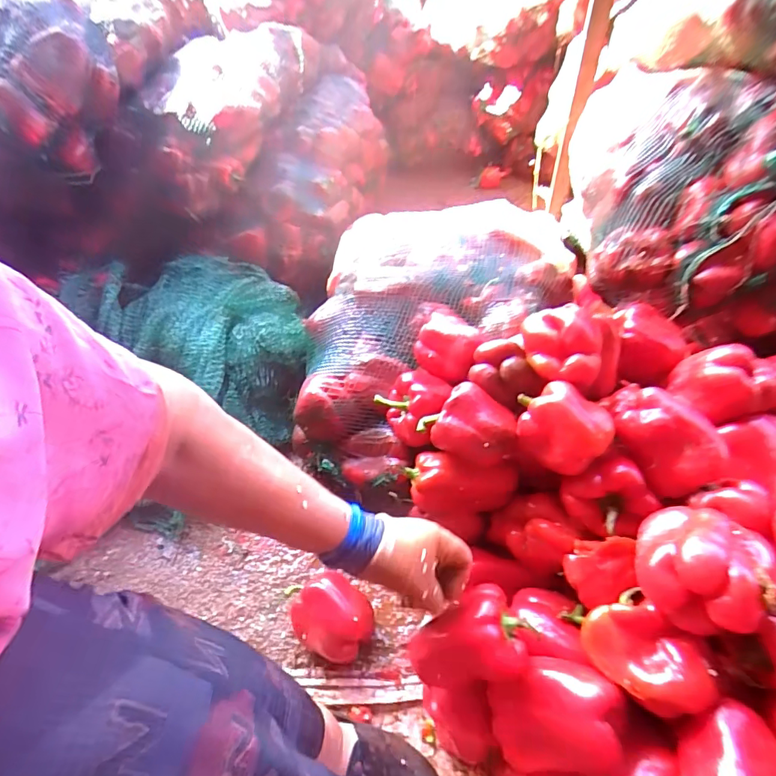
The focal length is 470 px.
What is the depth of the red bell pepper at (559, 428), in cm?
53.7
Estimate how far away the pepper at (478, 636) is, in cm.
50.0
